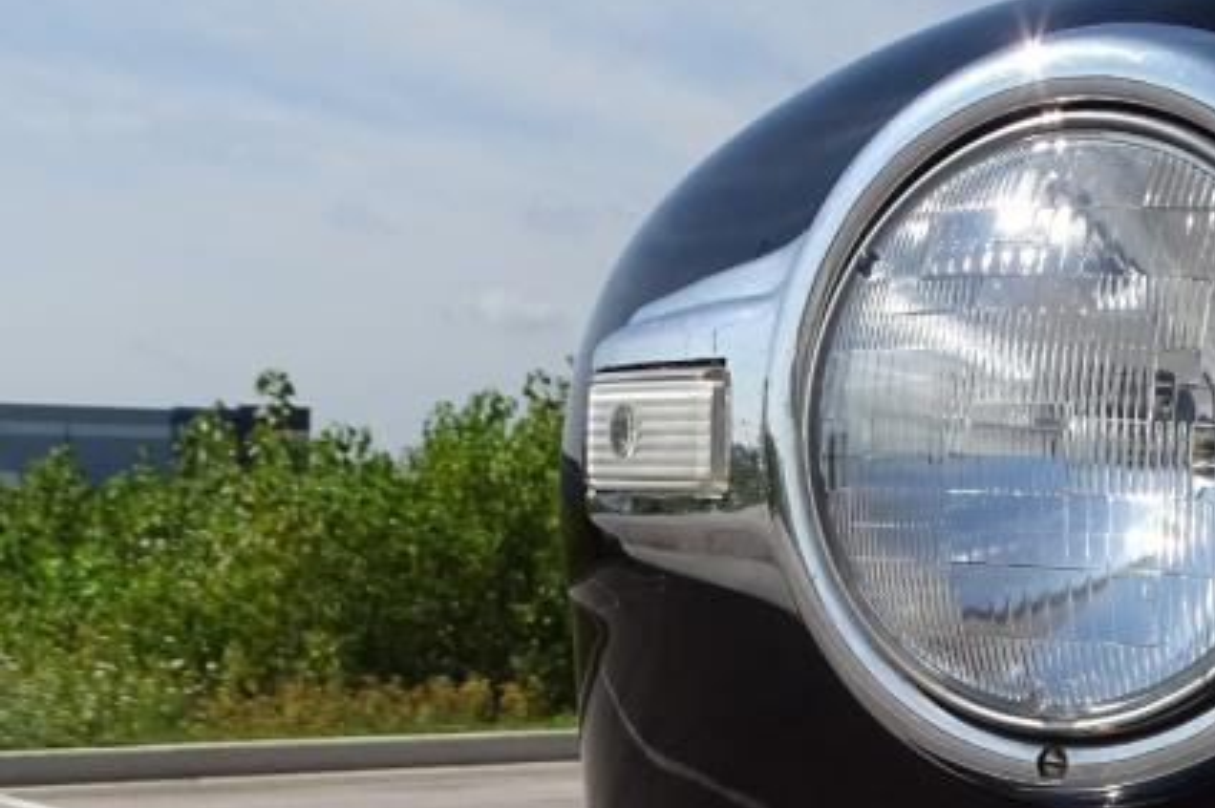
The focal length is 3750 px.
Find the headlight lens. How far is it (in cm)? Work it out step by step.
Location: (1076, 419)
Opposite edges: (1018, 723), (1139, 121)
Span in the image = sqrt((1139 - 1018)^2 + (723 - 121)^2) = 614 px
Real span: about 17.6 cm
Depth = focal length * real span / span in the image = 3750 * 17.6 / 614 = 107.5 cm
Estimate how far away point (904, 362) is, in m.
1.095
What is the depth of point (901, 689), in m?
1.096
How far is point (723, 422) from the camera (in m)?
1.138
